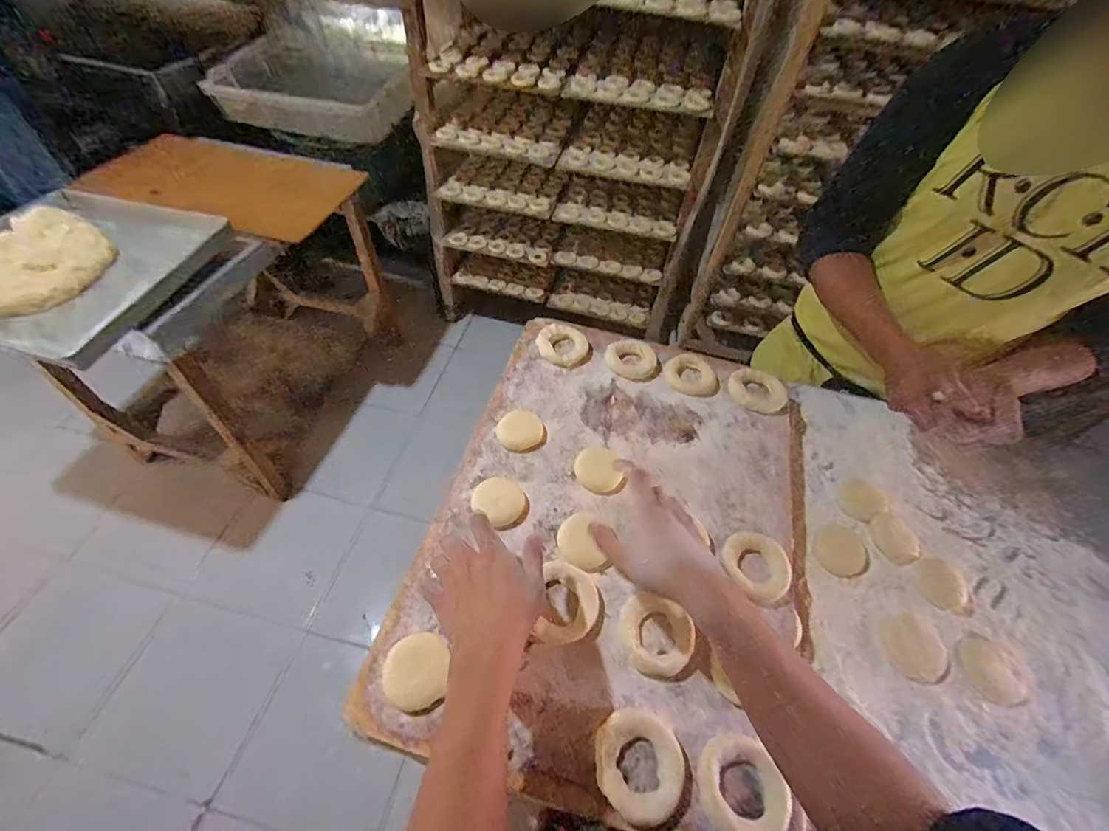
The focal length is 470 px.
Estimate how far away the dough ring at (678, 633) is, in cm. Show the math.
Opposite edges: (657, 596), (657, 678)
True size: about 8.6 cm
Size in the image = 678 - 596 = 82 px
Distance from the camera = focal length * true size / size in the image = 470 * 8.6 / 82 = 49.3 cm
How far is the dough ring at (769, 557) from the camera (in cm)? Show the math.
Opposite edges: (732, 533), (786, 596)
True size: about 9.6 cm
Size in the image = sqrt((786 - 732)^2 + (596 - 533)^2) = 83 px
Distance from the camera = focal length * true size / size in the image = 470 * 9.6 / 83 = 54.4 cm
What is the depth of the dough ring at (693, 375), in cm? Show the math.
Opposite edges: (662, 375), (717, 375)
True size: about 8.4 cm
Size in the image = 717 - 662 = 55 px
Distance from the camera = focal length * true size / size in the image = 470 * 8.4 / 55 = 71.8 cm
